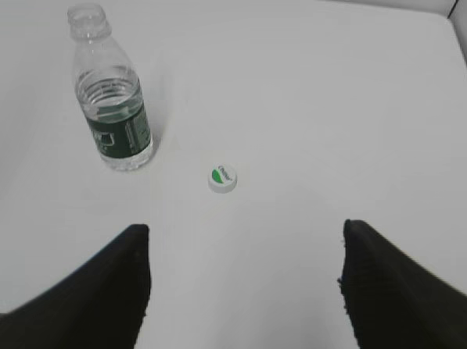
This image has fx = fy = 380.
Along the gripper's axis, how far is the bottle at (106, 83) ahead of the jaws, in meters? Estimated 0.255 m.
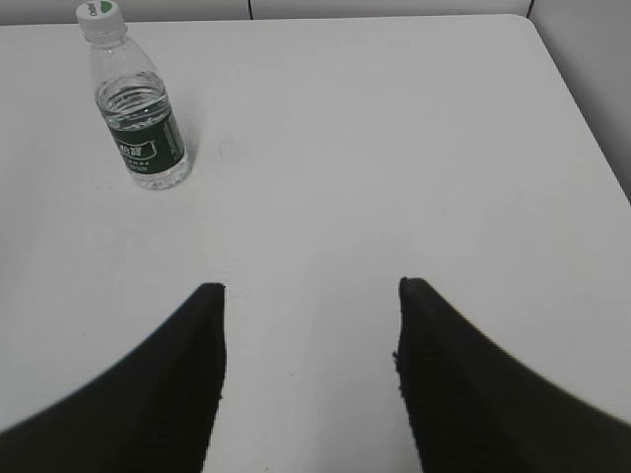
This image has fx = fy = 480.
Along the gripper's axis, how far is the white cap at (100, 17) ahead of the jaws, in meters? Estimated 0.259 m.
